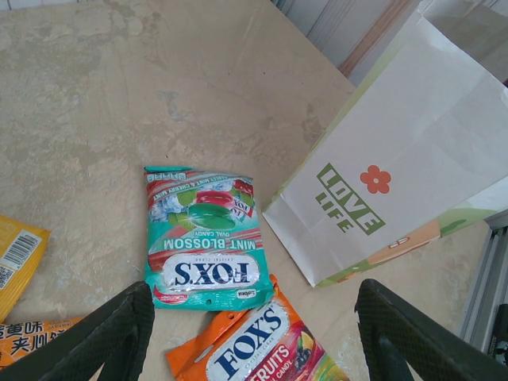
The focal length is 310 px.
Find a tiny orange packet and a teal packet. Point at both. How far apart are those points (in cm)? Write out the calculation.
Tiny orange packet: at (263, 343), depth ≈ 29.4 cm
Teal packet: at (207, 261), depth ≈ 29.9 cm
Offset in the image plane ≈ 9.4 cm
Depth offset = 29.9 - 29.4 = 0.5 cm
Distance = √(offset in the image plane² + depth offset²) = √(9.4² + 0.5²) = 9.4 cm
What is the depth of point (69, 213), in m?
0.30
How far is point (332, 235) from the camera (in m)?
0.32
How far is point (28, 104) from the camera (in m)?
0.34
